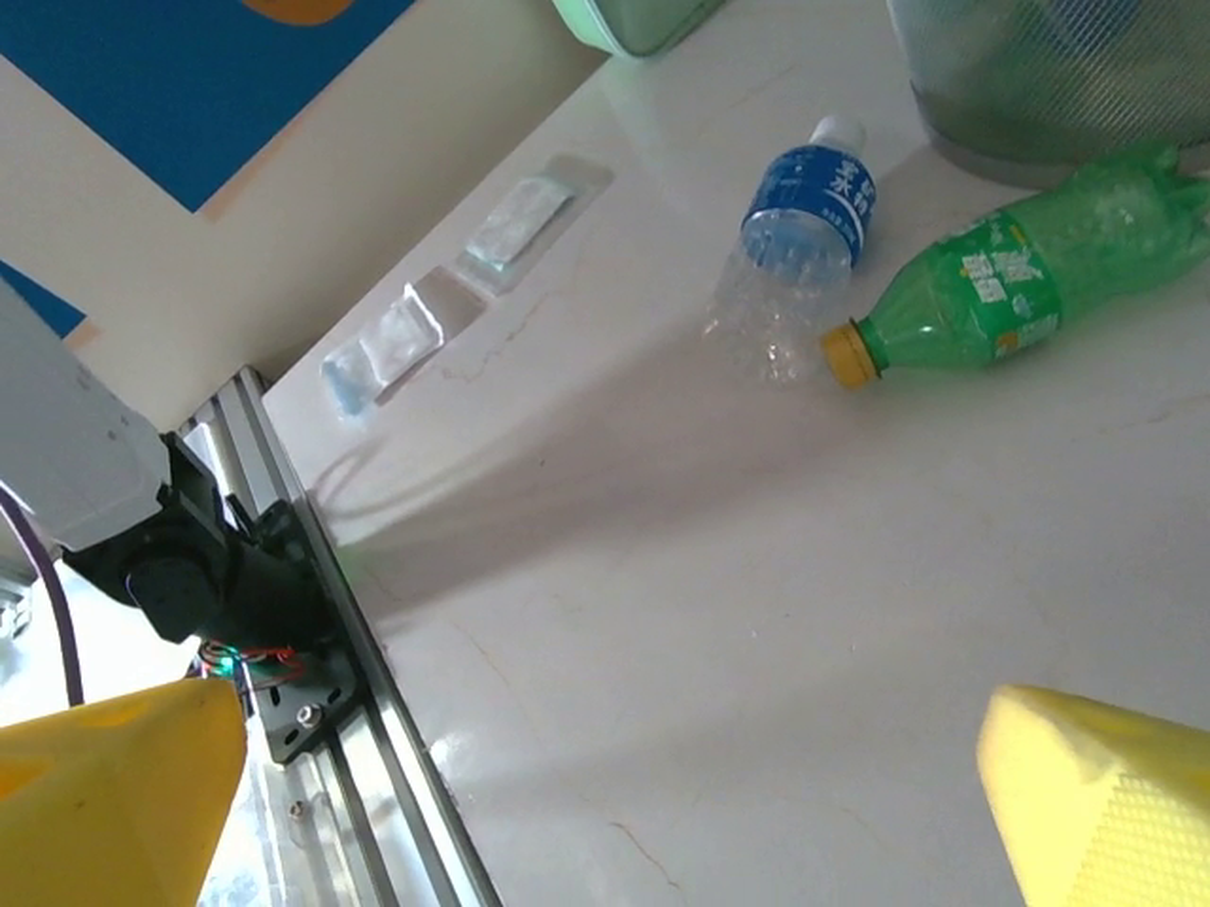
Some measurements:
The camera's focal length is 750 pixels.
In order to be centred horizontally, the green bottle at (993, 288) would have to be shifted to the left.
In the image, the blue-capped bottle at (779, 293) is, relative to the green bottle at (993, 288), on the left.
